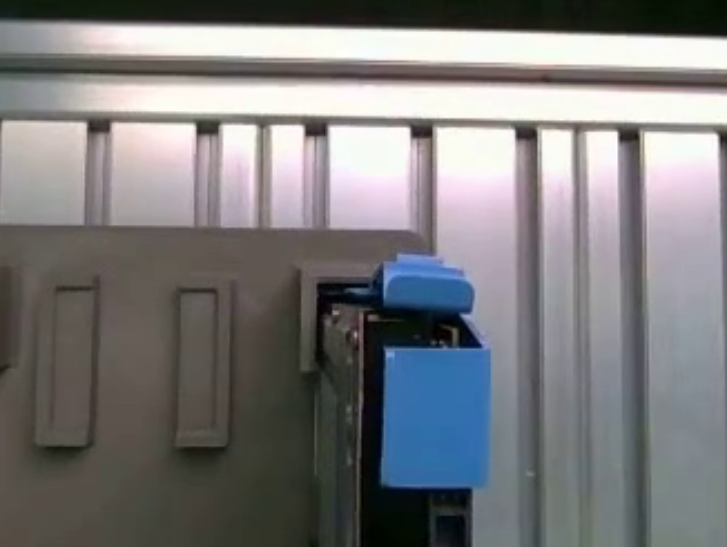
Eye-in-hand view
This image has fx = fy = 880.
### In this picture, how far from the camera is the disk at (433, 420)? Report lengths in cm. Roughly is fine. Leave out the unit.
16

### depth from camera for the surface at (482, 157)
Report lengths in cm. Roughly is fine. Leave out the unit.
33

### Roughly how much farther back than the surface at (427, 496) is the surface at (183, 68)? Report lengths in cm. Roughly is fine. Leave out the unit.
16

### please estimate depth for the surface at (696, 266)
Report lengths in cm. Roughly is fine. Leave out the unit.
33

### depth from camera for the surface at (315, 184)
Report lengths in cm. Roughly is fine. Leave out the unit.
32

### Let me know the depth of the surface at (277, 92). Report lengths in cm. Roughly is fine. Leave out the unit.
32

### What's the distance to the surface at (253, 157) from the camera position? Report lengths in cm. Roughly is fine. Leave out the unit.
32

